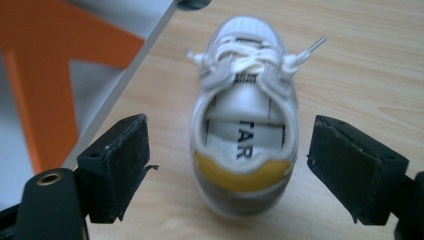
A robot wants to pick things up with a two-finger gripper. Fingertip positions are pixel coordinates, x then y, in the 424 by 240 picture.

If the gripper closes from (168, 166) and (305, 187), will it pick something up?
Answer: No

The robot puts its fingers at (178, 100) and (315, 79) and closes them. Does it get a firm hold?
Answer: Yes

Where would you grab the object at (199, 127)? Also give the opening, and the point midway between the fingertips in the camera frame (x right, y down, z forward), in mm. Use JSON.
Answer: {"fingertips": [[180, 96], [320, 89]], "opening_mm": 87, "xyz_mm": [24, -17, 135]}

